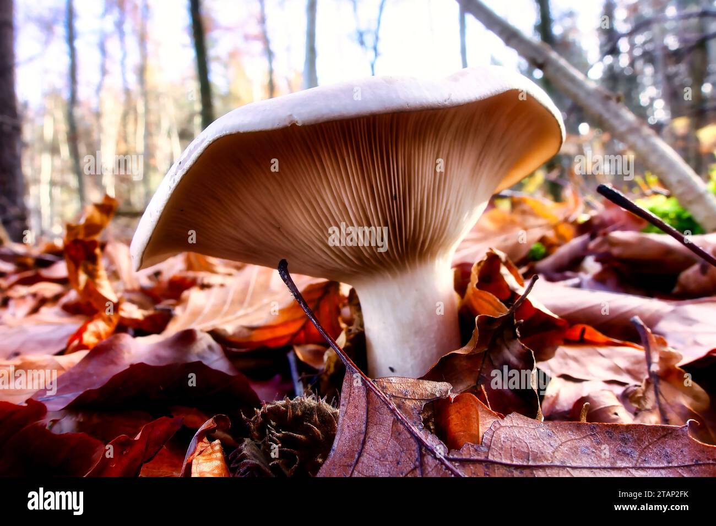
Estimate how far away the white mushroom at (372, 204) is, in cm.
11.4
